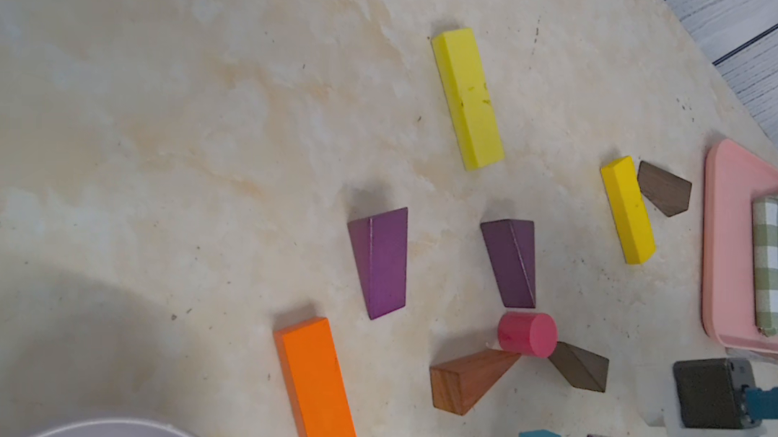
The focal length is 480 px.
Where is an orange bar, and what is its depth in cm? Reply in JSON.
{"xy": [313, 378], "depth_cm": 26.8}
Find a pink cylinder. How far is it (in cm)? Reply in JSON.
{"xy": [525, 327], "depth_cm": 34.1}
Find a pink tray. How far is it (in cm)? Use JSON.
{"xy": [742, 177], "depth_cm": 58.4}
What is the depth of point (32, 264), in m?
0.214
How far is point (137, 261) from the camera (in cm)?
23.6
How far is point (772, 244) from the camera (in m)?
0.584
